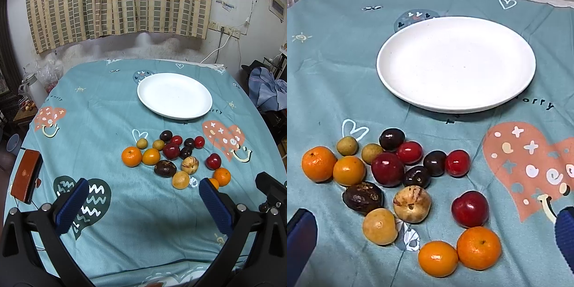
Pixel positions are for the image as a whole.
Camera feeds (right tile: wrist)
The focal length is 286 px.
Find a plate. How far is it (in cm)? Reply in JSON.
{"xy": [455, 63], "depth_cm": 47.5}
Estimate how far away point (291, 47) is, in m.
0.544
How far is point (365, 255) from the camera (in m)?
0.277
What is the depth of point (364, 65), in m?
0.490
